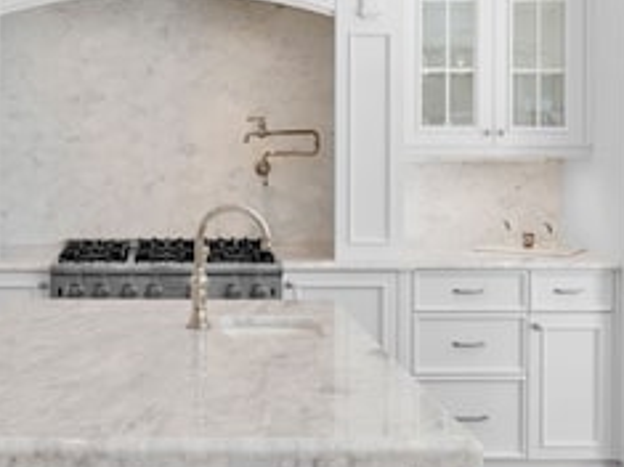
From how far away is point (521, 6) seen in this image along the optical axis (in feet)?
16.2

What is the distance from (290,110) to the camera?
5109 mm

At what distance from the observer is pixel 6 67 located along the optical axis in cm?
493

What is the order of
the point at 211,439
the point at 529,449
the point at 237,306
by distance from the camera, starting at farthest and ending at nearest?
the point at 529,449
the point at 237,306
the point at 211,439

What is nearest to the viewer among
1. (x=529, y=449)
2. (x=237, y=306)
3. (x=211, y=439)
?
(x=211, y=439)

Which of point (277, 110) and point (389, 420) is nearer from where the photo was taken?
point (389, 420)

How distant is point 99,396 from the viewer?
2.19m

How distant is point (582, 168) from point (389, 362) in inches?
106

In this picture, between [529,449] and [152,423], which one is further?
[529,449]

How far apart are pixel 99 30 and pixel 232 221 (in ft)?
3.42

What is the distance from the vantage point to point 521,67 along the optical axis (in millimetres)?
4953

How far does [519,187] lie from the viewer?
5.31 meters

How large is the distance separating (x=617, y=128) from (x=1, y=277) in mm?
2515

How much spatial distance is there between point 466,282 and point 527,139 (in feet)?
2.36

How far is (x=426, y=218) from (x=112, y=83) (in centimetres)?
155

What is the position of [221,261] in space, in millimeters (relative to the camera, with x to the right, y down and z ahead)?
(-355, 106, 4440)

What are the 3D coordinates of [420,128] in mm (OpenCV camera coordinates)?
(457, -452, 4912)

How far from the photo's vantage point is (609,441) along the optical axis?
484 centimetres

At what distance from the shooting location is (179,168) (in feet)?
16.6

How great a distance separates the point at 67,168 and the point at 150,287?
38.0 inches

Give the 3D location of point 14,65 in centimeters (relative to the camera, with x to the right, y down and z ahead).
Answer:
(-132, -75, 493)

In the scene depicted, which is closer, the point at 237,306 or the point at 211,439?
the point at 211,439

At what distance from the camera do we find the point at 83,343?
2.70 m
